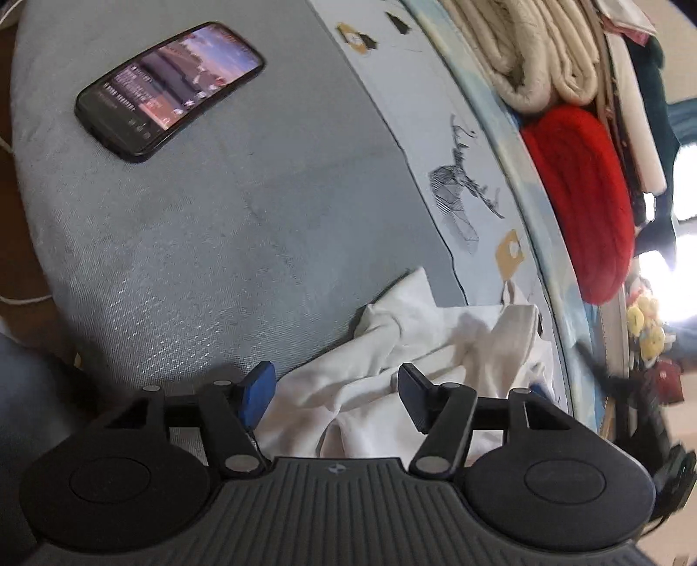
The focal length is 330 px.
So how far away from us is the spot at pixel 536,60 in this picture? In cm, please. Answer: 57.6 centimetres
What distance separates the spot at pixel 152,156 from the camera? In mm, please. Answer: 190 millimetres
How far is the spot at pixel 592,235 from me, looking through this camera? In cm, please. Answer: 72.8 centimetres
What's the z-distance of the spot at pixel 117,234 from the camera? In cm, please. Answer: 17.3 centimetres
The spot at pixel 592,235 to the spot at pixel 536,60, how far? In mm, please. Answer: 515 millimetres
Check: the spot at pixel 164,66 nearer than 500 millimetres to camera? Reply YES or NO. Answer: YES
